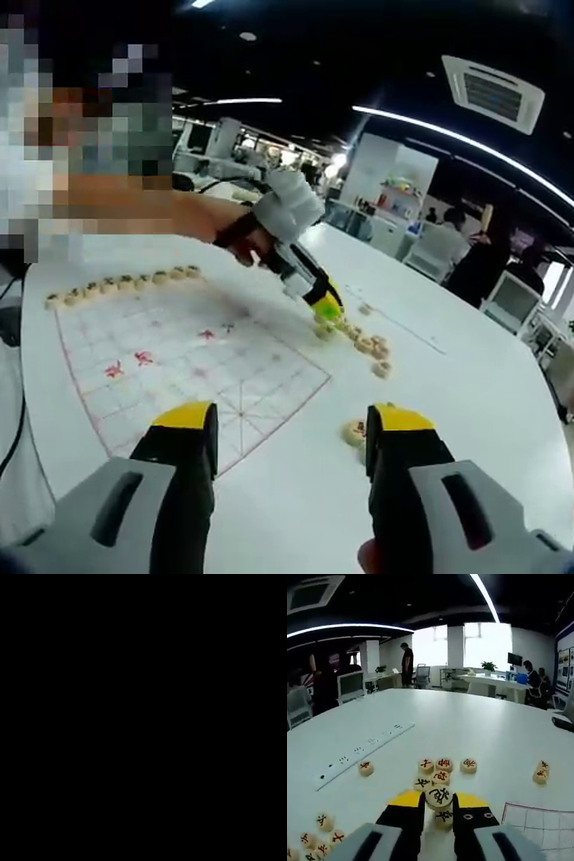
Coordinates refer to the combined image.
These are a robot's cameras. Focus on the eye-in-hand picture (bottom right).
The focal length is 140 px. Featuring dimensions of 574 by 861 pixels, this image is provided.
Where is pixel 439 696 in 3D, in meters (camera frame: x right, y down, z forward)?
(0.046, -0.108, 0.673)

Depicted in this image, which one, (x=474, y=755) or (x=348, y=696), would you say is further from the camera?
(x=348, y=696)

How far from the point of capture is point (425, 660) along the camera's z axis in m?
4.98

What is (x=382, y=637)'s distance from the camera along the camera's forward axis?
17.126ft

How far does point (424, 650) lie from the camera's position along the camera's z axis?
4.89 m

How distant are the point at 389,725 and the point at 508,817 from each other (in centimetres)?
35.1

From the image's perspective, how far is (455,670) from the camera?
4430 millimetres

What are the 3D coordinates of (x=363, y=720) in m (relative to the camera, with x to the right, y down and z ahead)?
(-0.233, 0.005, 0.426)

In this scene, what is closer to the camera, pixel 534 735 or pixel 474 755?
pixel 474 755

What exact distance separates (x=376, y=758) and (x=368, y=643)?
6.33 meters

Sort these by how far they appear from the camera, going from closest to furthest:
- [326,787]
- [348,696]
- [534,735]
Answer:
[326,787]
[534,735]
[348,696]

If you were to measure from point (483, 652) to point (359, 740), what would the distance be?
467.5 cm

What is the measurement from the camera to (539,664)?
9.706 ft

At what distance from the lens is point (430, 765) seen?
0.658ft

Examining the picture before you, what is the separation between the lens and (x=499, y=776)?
0.590ft

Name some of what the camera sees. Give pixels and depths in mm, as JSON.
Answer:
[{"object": "white power strip", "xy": [365, 753], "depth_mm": 251}]

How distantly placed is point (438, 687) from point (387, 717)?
4.50m

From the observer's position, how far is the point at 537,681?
2.38 metres
